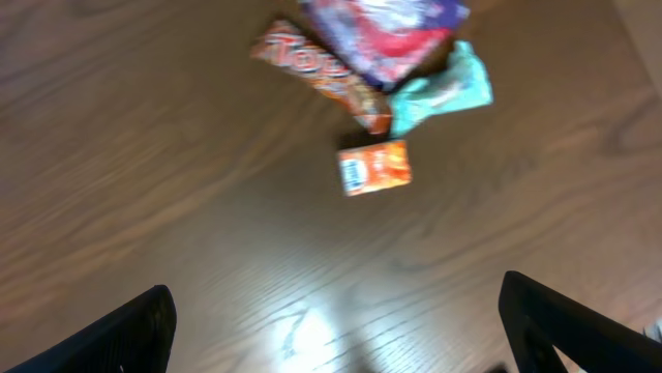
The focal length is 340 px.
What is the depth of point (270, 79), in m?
0.39
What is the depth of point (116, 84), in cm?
38.4
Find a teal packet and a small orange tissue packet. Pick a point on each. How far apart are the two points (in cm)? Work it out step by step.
Teal packet: pixel (453, 91), depth ~ 36.2 cm
Small orange tissue packet: pixel (375, 170), depth ~ 37.6 cm
Offset across the image ~ 11.8 cm
Depth offset = 37.6 - 36.2 = 1.4 cm
Straight-line distance = sqrt(offset across the image**2 + depth offset**2) = sqrt(11.8**2 + 1.4**2) = 11.9 cm
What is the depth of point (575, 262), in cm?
42.9
